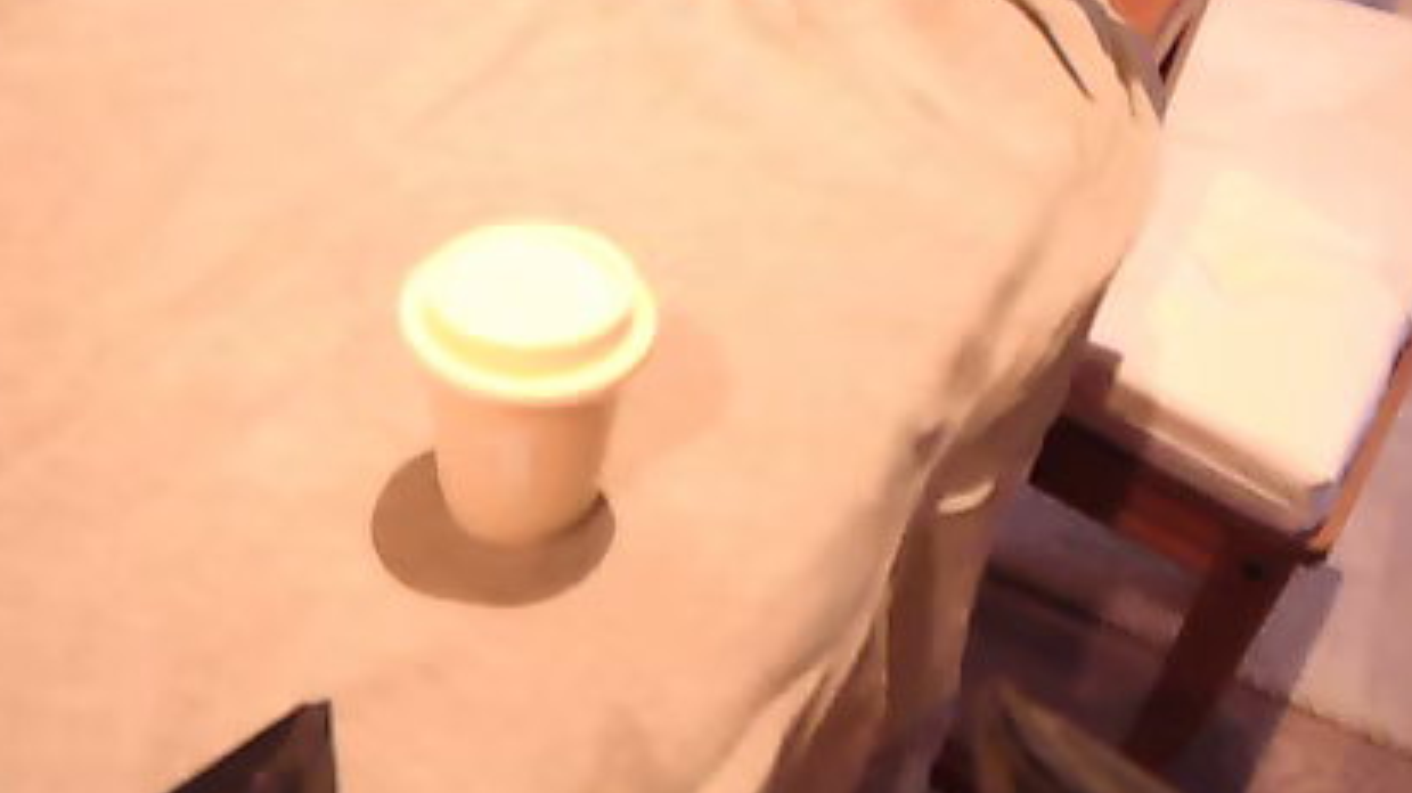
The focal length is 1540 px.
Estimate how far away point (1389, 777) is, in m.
1.161
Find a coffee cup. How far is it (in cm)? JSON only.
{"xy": [528, 319], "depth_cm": 21.1}
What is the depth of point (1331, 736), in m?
1.187
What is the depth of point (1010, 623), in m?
1.260
